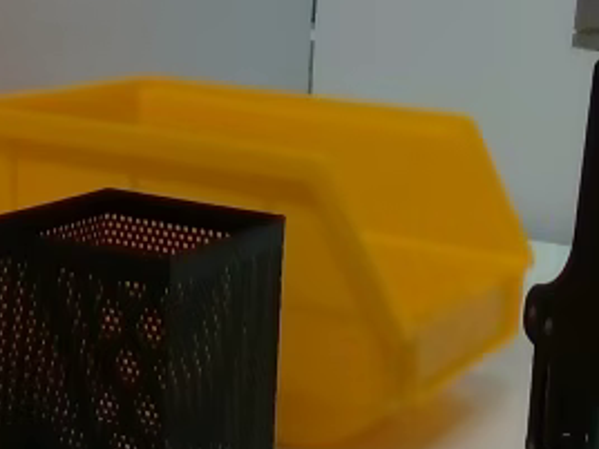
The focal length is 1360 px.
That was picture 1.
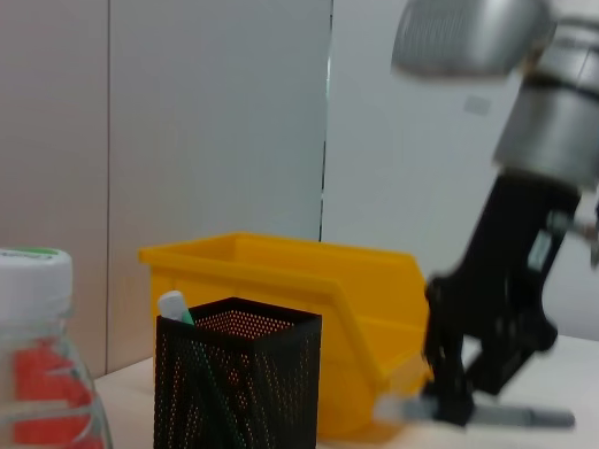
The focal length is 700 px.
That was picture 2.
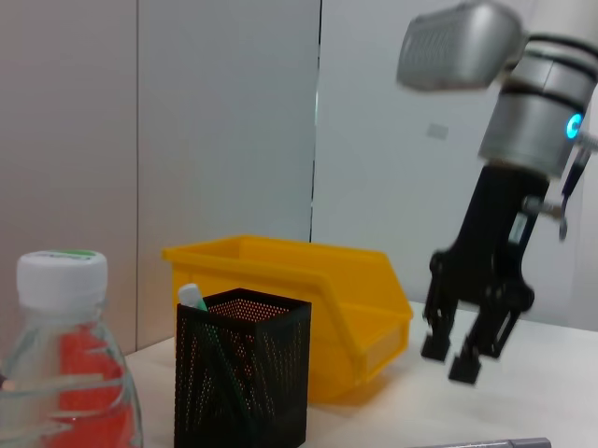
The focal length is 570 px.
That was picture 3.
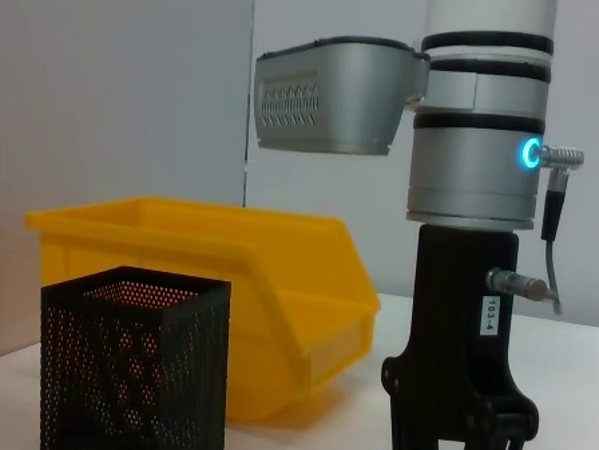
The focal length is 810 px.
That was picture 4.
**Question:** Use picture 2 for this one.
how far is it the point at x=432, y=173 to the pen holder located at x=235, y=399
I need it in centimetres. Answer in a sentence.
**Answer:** As the crow flies, the point at x=432, y=173 to the pen holder located at x=235, y=399 is 55.9 cm.

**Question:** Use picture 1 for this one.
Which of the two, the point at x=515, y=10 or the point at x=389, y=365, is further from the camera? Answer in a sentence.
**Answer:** Of the two, the point at x=515, y=10 and the point at x=389, y=365, the farther is the point at x=515, y=10.

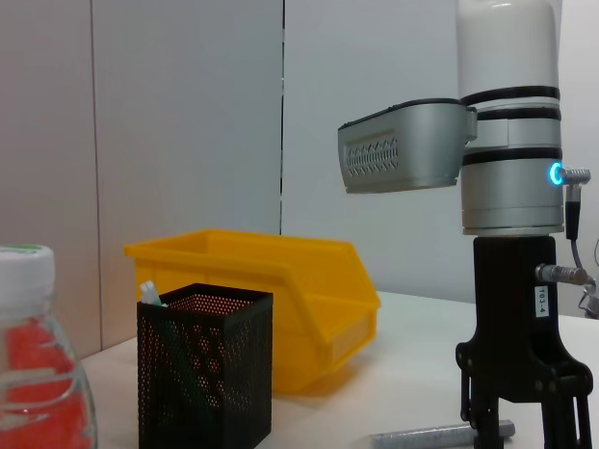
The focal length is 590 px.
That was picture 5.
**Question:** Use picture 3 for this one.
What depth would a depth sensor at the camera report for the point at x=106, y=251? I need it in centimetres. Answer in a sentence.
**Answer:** The camera sees the point at x=106, y=251 at a depth of 56.3 cm.

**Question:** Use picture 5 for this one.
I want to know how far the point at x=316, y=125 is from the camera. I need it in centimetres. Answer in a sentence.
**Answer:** The point at x=316, y=125 appears at a camera distance of 91.1 cm.

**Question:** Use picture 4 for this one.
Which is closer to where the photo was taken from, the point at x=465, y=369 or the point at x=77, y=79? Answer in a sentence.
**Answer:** The point at x=465, y=369 and the point at x=77, y=79 differ in depth, and the closer of them is the point at x=465, y=369.

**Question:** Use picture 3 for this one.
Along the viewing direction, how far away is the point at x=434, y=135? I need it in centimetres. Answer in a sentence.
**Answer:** From the look of it, the point at x=434, y=135 is 84.1 cm from the camera.

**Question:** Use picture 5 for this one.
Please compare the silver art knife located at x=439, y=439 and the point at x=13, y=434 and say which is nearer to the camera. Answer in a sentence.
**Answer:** Between the silver art knife located at x=439, y=439 and the point at x=13, y=434, the one that comes first in depth is the point at x=13, y=434.

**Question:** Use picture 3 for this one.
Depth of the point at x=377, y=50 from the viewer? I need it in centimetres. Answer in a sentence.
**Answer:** From where the picture was taken, the point at x=377, y=50 is about 86.0 cm away.

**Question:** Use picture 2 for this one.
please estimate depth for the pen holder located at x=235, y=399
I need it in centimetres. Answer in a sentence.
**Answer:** Measured from the camera, the pen holder located at x=235, y=399 is 37.5 cm away.

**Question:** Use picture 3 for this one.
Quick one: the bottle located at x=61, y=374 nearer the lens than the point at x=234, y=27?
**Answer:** Yes.

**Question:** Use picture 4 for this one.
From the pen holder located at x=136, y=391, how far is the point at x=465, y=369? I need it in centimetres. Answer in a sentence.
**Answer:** In the real scene, the pen holder located at x=136, y=391 and the point at x=465, y=369 are separated by 15.3 cm, point to point.

